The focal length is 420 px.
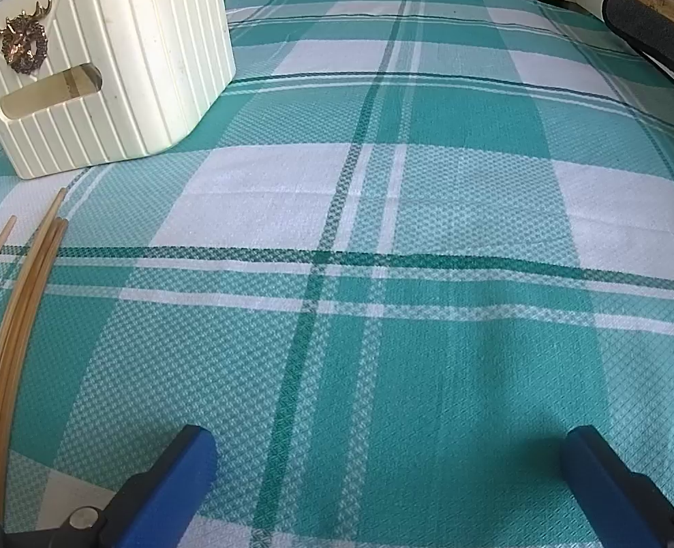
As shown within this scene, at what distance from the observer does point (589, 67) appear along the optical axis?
273 millimetres

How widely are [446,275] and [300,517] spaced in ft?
0.300

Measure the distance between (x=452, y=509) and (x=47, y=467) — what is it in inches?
5.13

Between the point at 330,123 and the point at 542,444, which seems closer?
the point at 542,444

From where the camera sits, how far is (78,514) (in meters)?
0.064

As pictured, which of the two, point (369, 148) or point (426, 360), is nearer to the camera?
point (426, 360)

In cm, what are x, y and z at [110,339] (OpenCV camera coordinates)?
(-8.5, 2.2, 13.8)

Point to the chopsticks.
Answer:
(20, 338)

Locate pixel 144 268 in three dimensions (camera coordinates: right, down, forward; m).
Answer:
(-0.079, -0.003, 0.159)

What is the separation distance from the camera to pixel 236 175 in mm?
193

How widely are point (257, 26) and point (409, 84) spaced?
229mm

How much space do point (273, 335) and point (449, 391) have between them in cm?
5.8

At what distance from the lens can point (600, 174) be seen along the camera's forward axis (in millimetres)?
174

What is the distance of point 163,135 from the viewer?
8.37 inches

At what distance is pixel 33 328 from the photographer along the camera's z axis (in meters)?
0.146

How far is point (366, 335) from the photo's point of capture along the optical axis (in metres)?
0.129

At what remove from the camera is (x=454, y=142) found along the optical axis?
0.196 m

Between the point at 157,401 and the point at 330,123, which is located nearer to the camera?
the point at 157,401

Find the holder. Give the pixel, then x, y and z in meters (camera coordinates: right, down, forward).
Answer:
(109,72), at (-0.120, -0.104, 0.175)
